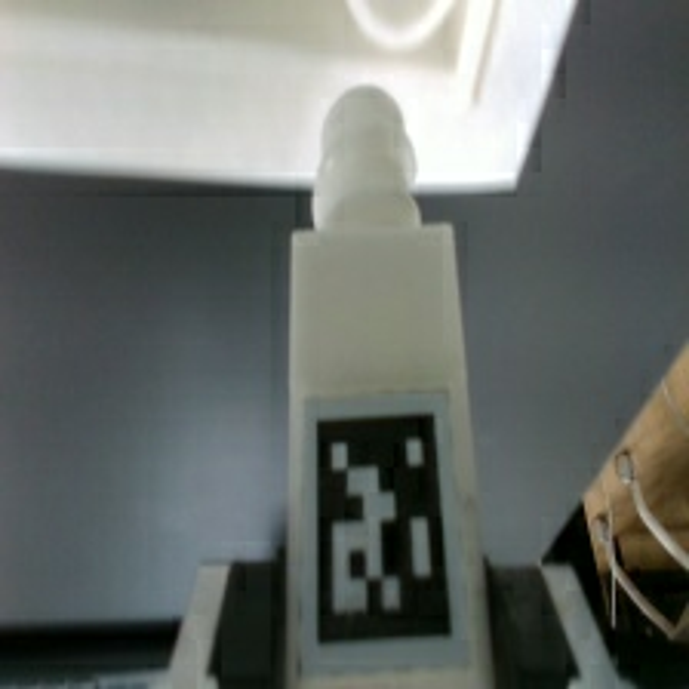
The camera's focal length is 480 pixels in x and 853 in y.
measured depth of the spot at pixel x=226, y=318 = 22.6 cm
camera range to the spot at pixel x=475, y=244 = 21.7 cm
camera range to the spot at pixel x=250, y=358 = 24.2 cm
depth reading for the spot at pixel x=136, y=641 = 41.5 cm
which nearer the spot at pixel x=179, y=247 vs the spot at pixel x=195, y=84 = the spot at pixel x=195, y=84
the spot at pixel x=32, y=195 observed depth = 18.3 cm
